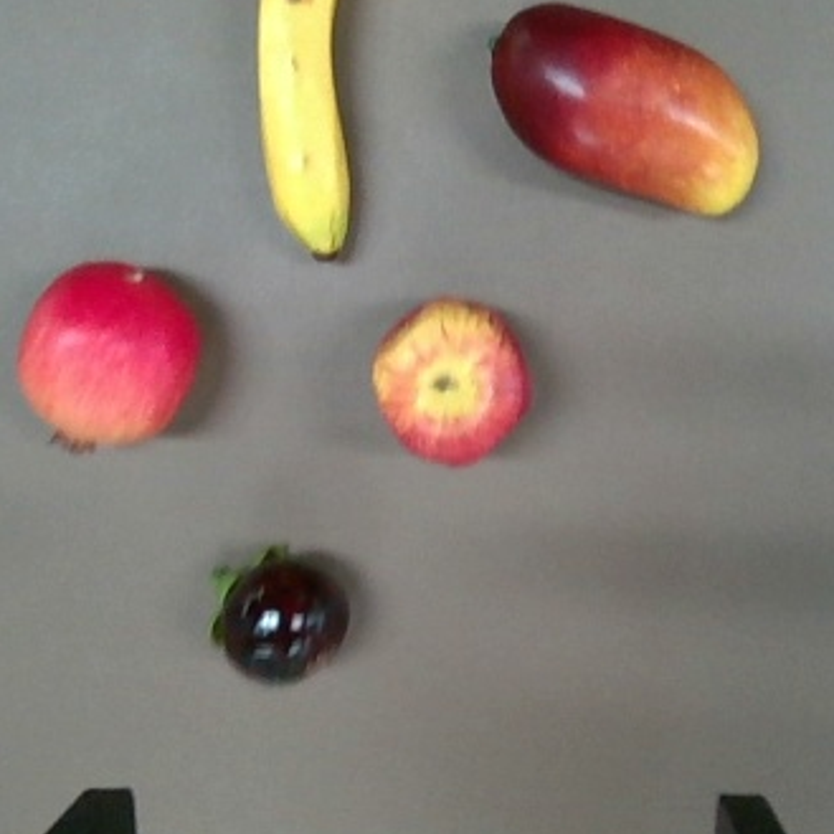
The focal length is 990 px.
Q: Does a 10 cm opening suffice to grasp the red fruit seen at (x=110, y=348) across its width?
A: Yes
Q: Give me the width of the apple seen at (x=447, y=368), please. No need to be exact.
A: 6 cm
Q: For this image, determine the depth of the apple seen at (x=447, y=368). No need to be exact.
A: 41 cm
